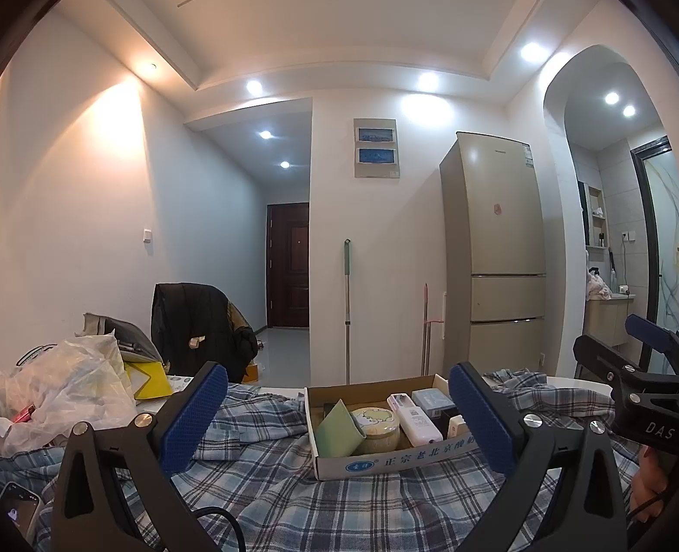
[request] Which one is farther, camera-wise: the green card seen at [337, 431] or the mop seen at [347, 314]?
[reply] The mop
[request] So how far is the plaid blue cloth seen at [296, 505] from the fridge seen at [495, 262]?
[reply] Approx. 1.40 meters
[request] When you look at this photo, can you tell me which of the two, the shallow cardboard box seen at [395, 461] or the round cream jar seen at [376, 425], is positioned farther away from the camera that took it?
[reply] The round cream jar
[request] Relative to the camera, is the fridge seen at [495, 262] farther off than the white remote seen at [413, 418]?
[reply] Yes
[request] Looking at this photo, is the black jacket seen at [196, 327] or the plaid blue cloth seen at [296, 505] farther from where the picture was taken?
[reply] The black jacket
